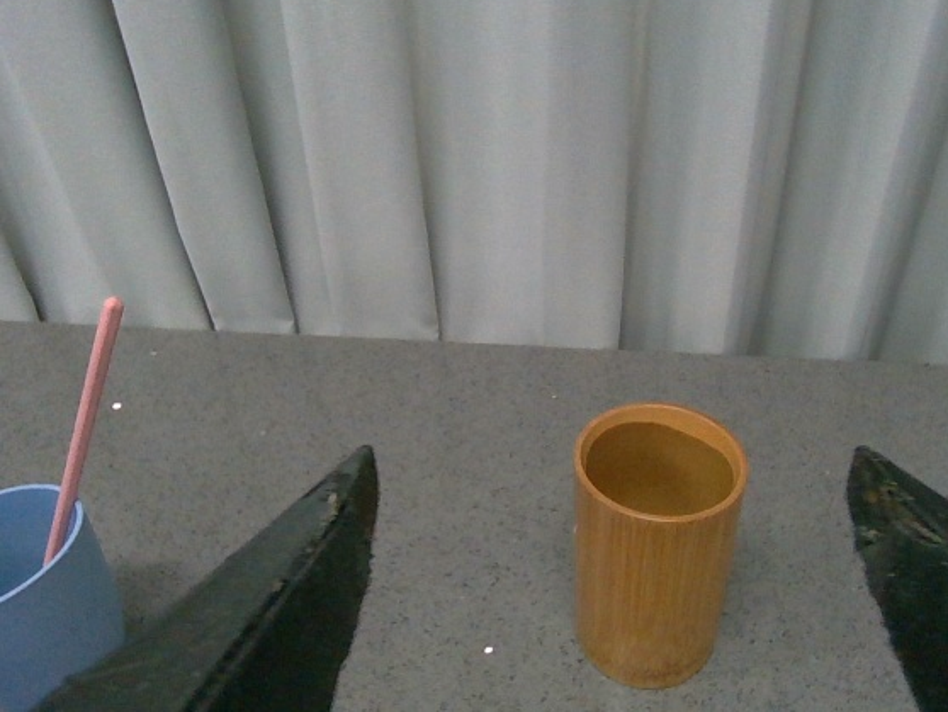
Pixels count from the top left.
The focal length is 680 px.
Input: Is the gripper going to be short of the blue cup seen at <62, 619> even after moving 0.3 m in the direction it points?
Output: no
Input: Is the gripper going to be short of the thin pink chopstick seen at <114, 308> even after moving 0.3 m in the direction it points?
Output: no
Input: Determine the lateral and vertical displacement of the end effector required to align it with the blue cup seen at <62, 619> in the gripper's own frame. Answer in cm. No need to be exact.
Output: left: 23 cm and down: 21 cm
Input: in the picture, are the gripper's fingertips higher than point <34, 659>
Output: yes
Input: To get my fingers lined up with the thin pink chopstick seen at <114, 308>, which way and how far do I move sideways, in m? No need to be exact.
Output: left: 0.20 m
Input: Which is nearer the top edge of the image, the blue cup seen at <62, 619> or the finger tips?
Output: the finger tips
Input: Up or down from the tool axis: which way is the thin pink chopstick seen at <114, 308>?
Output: down
